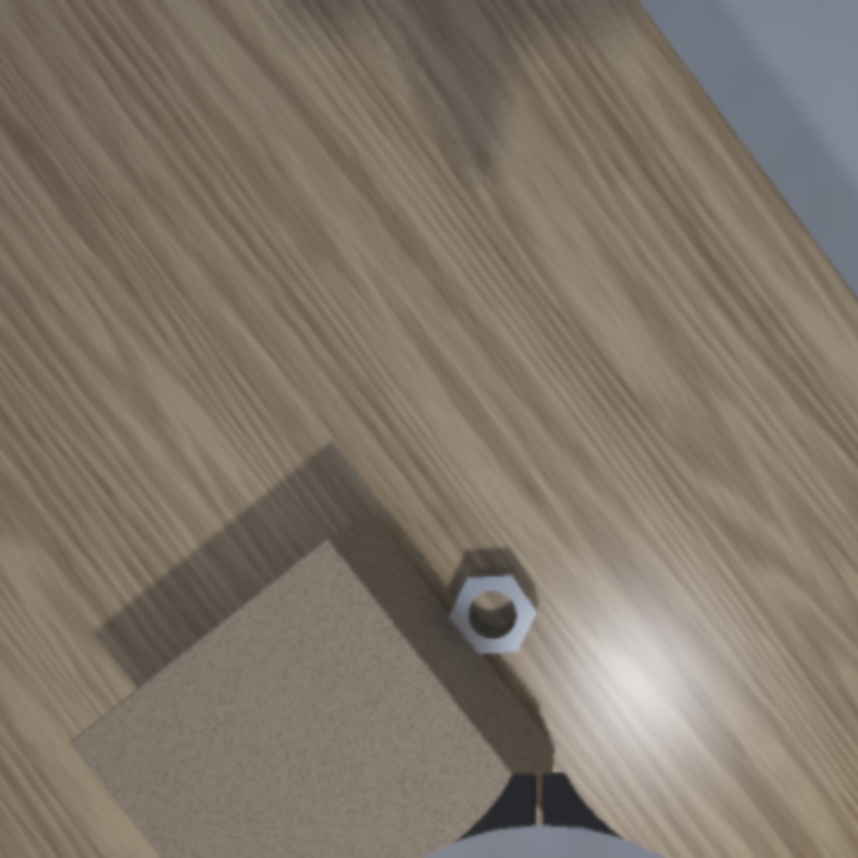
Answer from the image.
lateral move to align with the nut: 0.03 meters to the left
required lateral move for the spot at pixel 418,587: Left
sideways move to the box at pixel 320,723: 0.10 meters to the left
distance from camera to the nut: 0.38 meters
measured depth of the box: 0.33 meters
